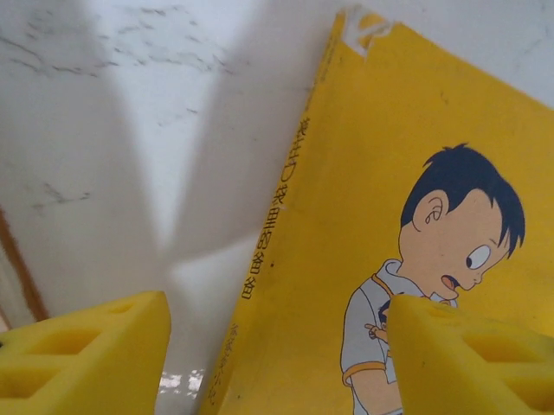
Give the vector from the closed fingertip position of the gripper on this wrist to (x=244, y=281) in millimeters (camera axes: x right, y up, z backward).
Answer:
(-11, 5, -15)

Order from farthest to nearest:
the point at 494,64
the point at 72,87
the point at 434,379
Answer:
the point at 494,64 → the point at 72,87 → the point at 434,379

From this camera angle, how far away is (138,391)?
0.252 feet

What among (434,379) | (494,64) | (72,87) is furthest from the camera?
(494,64)

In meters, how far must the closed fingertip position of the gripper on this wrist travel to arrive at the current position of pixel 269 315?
0.007

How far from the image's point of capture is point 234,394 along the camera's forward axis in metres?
0.099

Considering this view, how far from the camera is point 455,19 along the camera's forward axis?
5.02 inches

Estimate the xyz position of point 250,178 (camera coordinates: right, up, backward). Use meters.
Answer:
(-0.008, 0.009, -0.110)

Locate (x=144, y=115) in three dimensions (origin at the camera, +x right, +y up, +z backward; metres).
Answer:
(-0.039, 0.027, -0.101)

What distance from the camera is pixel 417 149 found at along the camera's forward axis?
0.111 meters

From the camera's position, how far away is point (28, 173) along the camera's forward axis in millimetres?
94

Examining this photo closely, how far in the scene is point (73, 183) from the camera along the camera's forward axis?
9.7 cm

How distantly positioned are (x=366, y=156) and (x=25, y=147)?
9.9cm

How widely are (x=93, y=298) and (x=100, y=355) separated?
0.145ft

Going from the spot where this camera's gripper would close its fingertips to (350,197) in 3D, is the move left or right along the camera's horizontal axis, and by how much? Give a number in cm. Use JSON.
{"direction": "right", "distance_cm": 2.2}

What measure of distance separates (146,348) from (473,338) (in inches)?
2.87

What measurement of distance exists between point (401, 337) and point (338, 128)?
62mm

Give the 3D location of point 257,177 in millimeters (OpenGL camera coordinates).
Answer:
(-6, 9, -111)

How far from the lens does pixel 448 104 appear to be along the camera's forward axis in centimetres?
11.4

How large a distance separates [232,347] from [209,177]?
5.2 cm

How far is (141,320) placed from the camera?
0.254ft

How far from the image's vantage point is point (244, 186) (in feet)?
0.360

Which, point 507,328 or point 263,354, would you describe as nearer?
point 507,328

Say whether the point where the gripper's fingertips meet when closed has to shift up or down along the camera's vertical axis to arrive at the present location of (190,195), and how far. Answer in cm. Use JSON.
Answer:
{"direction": "up", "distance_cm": 3.3}

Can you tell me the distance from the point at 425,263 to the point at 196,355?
8.1 centimetres
